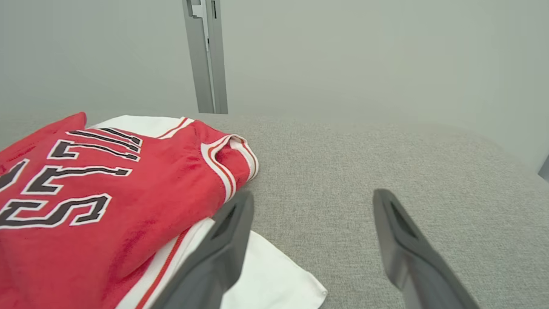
In this photo, of point (x=31, y=301) and point (x=0, y=140), the more distant one is point (x=0, y=140).
In this photo, of point (x=43, y=199) and point (x=93, y=105), the more distant one is point (x=93, y=105).
In this photo, of point (x=156, y=147) and point (x=387, y=254), the more distant one is point (x=156, y=147).
